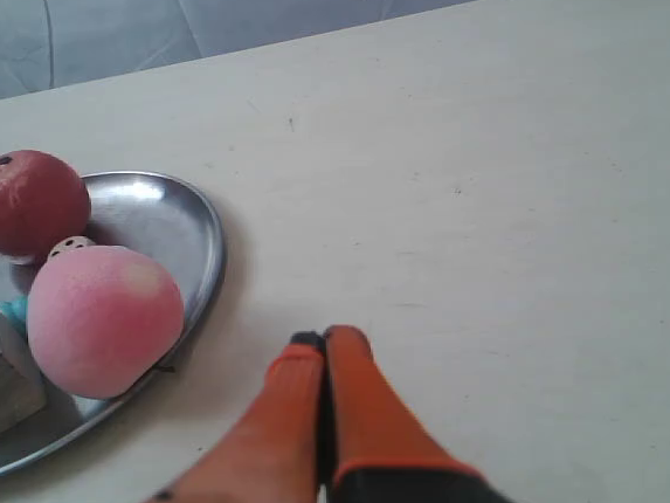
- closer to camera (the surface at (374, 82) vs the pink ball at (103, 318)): the pink ball at (103, 318)
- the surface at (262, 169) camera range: 45.4 cm
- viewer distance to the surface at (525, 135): 41.3 cm
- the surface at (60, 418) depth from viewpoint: 32.0 cm
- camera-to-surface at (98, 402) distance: 32.1 cm
